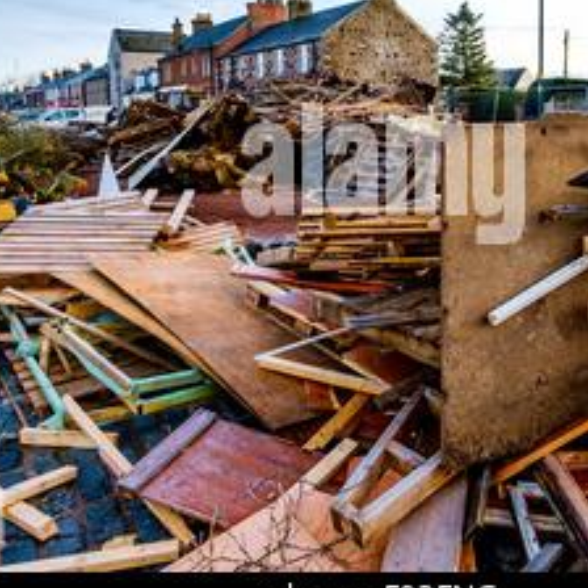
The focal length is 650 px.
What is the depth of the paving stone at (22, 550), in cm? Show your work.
Opposite edges: (2, 549), (38, 549)
Actual size ≈ 16.3 cm
Size in the image = 38 − 2 = 36 px
Depth = focal length × actual size ÷ size in the image = 650 × 16.3 ÷ 36 = 294.3 cm
